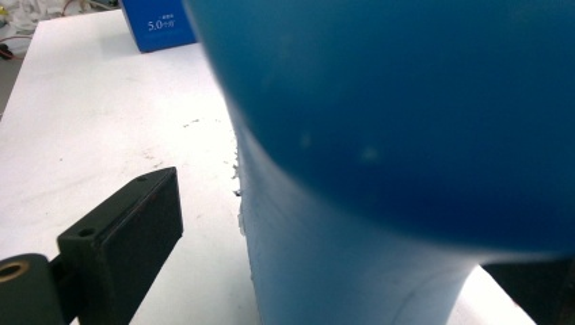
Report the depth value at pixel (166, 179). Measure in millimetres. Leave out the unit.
86
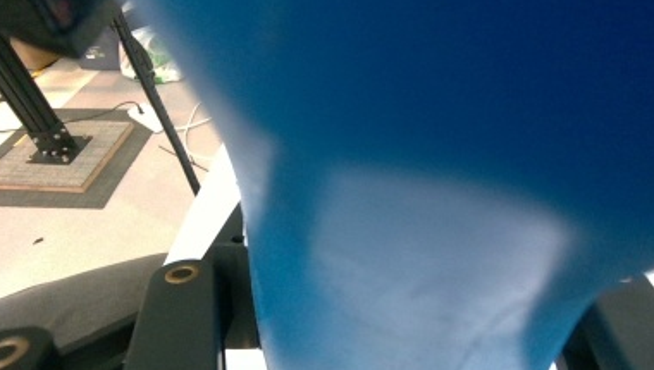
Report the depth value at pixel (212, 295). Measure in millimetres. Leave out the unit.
71
